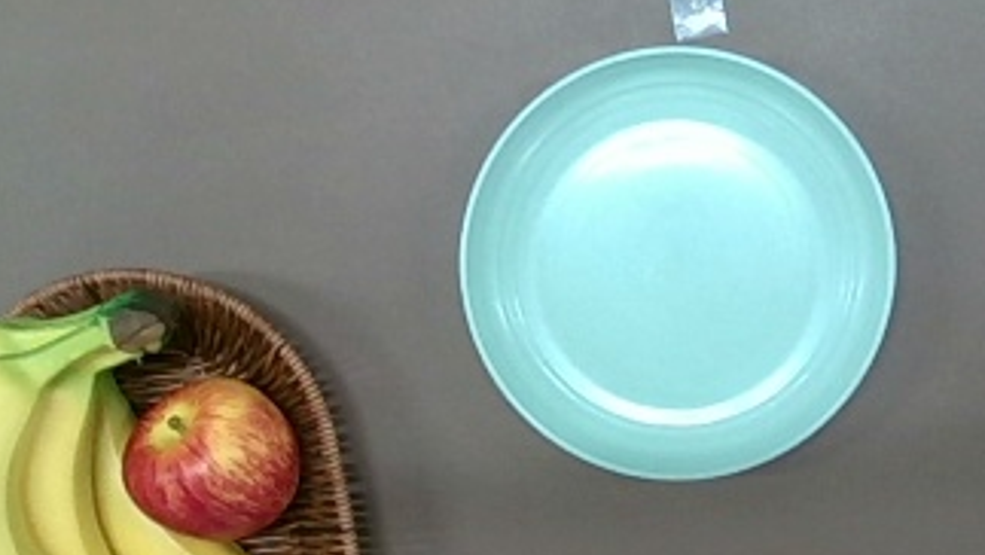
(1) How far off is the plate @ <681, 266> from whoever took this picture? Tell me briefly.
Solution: Estimated at 555 mm.
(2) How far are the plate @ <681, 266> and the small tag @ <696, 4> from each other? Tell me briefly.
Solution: Best guess: 121 mm.
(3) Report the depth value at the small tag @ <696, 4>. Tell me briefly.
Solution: Approximately 545 mm.
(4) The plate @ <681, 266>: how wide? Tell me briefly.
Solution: 199 mm or so.
